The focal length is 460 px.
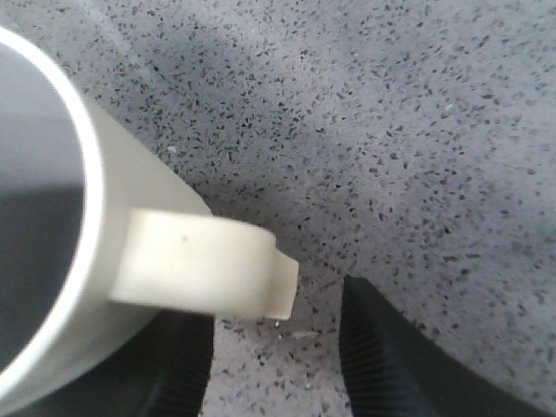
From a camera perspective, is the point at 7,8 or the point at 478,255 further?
the point at 7,8

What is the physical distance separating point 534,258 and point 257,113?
0.12 metres

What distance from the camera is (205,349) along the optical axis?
0.333 ft

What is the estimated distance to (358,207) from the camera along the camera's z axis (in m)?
0.17

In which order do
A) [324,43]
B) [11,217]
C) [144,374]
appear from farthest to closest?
[324,43], [11,217], [144,374]

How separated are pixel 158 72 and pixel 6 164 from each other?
0.292ft

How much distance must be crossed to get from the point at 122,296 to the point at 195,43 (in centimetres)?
14.7

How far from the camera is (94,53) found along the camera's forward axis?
0.20m

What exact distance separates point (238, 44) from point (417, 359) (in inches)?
6.18

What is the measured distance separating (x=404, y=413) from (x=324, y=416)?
3.95 inches

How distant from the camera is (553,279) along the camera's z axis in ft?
0.52

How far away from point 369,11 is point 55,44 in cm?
14.0

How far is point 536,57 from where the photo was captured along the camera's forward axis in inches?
6.90

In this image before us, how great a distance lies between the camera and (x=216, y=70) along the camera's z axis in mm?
194

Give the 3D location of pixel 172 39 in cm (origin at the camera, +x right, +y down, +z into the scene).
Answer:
(-4.6, -7.4, 19.9)

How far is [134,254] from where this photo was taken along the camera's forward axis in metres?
0.08

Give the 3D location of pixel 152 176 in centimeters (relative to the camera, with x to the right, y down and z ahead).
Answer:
(-2.8, -0.7, 10.2)

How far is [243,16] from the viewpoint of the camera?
7.77 inches

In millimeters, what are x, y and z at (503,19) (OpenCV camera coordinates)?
(89, -74, 180)

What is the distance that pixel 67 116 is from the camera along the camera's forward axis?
10.2cm

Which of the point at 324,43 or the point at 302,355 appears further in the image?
the point at 324,43

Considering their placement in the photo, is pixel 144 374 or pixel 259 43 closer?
pixel 144 374

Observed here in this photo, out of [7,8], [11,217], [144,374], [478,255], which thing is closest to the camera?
[144,374]
